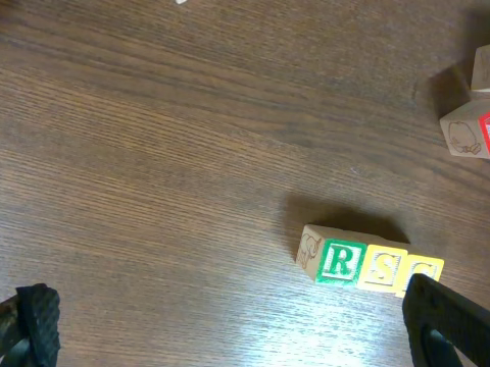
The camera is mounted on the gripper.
The hand-frame displacement from the fingertips to the wooden letter block at pixel 482,126 is 169 millimetres to the right, 13 millimetres up and 136 millimetres forward.
